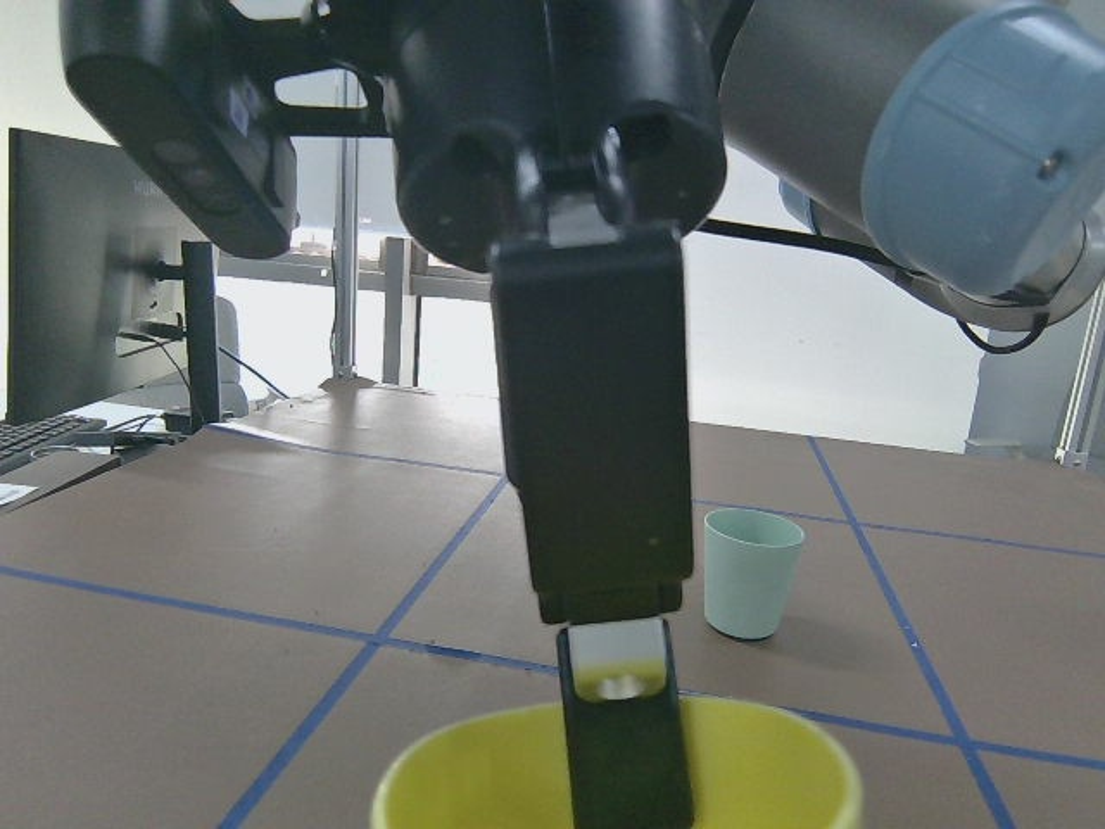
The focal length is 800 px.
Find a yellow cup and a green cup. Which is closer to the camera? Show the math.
Yellow cup: pixel (769, 769), depth ≈ 16.6 cm
Green cup: pixel (753, 544), depth ≈ 59.5 cm
Comparison: 16.6 < 59.5
Answer: yellow cup
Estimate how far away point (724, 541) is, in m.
0.61
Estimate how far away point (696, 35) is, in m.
0.17
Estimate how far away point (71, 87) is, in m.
0.16
